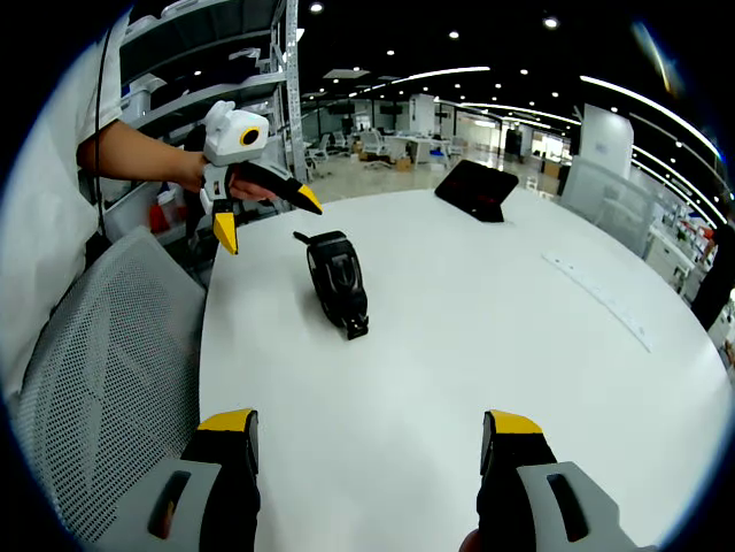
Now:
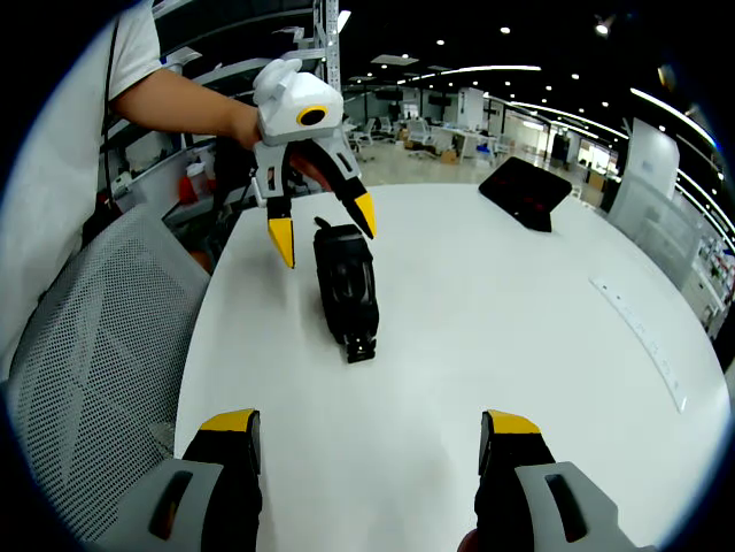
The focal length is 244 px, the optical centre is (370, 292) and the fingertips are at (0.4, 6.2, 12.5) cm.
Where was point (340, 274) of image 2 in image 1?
[336, 265]
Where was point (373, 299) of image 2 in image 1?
[361, 287]
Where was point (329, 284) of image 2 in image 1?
[325, 277]
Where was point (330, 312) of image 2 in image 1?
[327, 301]
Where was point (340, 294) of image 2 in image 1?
[337, 283]
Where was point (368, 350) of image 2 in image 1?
[362, 326]
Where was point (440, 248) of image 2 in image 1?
[406, 247]
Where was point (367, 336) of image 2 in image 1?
[360, 317]
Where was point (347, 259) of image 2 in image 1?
[339, 255]
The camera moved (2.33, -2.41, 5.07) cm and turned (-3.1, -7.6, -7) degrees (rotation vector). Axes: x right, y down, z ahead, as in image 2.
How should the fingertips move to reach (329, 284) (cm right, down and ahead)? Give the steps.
In image 1: (325, 277)
Lens distortion: small
Without the rotation = (325, 277) rotated by (3.1, 7.6, 7) degrees = (361, 261)
Parallax in x = 361 - 329 = 32 px
Pixels from centre = 361 - 370 = -9 px
Depth = (focal length * move right - pixels from centre * move ahead) / parallax = (244 * 2.33 - (-9) * 5.07) / 32 = (568.52 - (-45.63)) / 32 = 614.15 / 32 = 19.2 cm
Right of the camera = (x - centre x) * depth / focal length = (329 - 370) * 19.2 / 244 = -3.2 cm
Down from the camera = (y - centre y) * depth / focal length = (284 - 292) * 19.2 / 244 = -0.6 cm
Offset = (right, down, depth) - fingertips = (-3.2, -0.6, 19.2) - (0.4, 6.2, 12.5) = (-3.6, -6.8, 6.7) cm
Between the fingers? no
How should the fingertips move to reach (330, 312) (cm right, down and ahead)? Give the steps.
In image 1: (327, 301)
Lens distortion: small
Without the rotation = (327, 301) rotated by (3.1, 7.6, 7) degrees = (360, 285)
Parallax in x = 360 - 330 = 30 px
Pixels from centre = 360 - 370 = -10 px
Depth = (focal length * move right - pixels from centre * move ahead) / parallax = (244 * 2.33 - (-10) * 5.07) / 30 = (568.52 - (-50.7)) / 30 = 619.22 / 30 = 20.6 cm
Right of the camera = (x - centre x) * depth / focal length = (330 - 370) * 20.6 / 244 = -3.4 cm
Down from the camera = (y - centre y) * depth / focal length = (312 - 292) * 20.6 / 244 = 1.7 cm
Offset = (right, down, depth) - fingertips = (-3.4, 1.7, 20.6) - (0.4, 6.2, 12.5) = (-3.8, -4.5, 8.1) cm
Between the fingers? no
